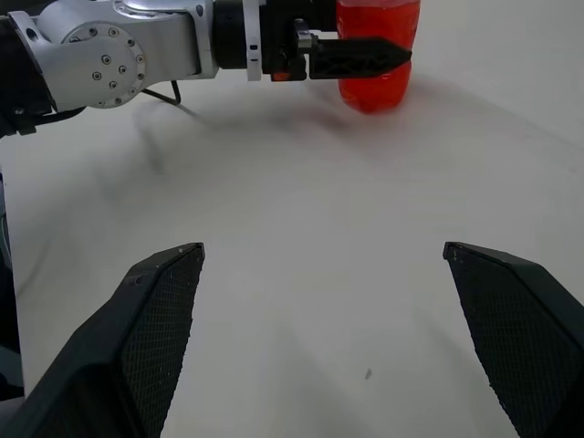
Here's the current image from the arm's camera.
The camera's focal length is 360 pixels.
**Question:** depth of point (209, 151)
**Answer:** About 12.4 in

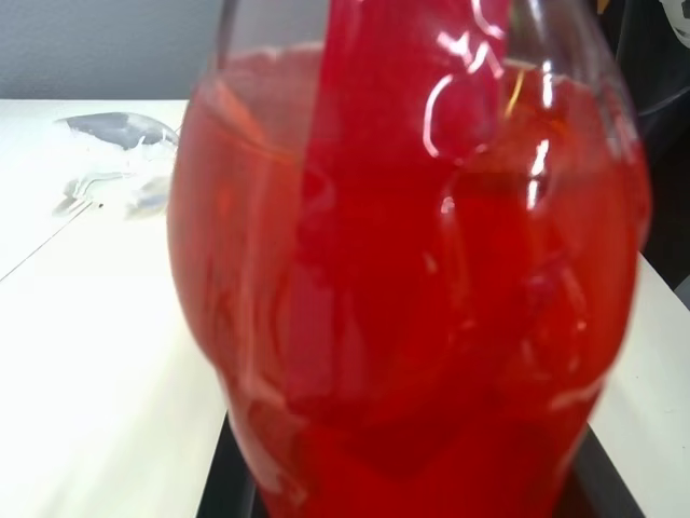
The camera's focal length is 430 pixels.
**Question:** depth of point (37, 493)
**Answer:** About 6.2 in

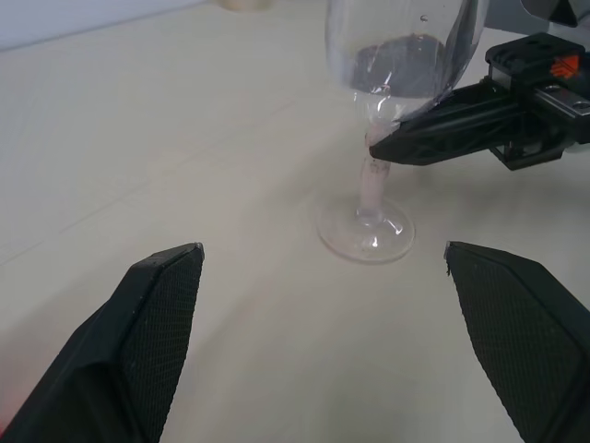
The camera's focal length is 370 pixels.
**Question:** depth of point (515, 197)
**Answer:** About 10.0 in

